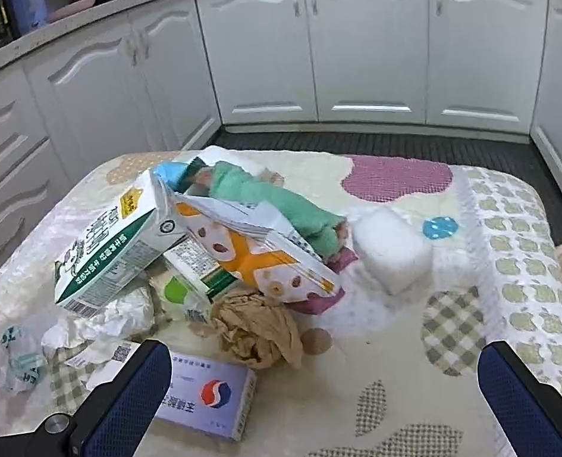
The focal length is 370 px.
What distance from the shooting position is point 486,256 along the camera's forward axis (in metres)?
0.257

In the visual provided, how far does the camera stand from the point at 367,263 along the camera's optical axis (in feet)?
0.826

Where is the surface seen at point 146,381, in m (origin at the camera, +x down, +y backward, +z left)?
(0.042, -0.093, 0.039)

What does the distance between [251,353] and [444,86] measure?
139.9 cm

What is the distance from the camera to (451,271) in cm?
25.5

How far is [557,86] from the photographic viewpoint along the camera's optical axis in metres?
0.938

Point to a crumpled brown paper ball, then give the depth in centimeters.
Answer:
(256, 329), 19.3 centimeters

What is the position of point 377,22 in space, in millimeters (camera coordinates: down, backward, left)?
(-770, -1176, -340)

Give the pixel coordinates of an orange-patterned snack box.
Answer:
[256, 255]

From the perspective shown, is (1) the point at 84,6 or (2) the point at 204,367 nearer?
(2) the point at 204,367

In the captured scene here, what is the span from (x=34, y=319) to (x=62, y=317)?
0.041 metres

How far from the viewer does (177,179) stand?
28.4cm

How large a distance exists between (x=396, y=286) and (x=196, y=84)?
1.394 m

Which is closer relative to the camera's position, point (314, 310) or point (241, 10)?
point (314, 310)

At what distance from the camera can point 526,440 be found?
0.213ft

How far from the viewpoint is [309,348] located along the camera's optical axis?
0.229m

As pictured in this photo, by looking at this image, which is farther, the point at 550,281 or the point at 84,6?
the point at 84,6

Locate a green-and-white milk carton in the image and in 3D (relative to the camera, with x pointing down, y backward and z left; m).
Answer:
(111,255), at (0.018, -0.234, 0.117)

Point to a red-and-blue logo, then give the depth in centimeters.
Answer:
(209, 399), 19.3 centimeters

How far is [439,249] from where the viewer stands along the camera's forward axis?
272mm

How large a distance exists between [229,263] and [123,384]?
98 millimetres
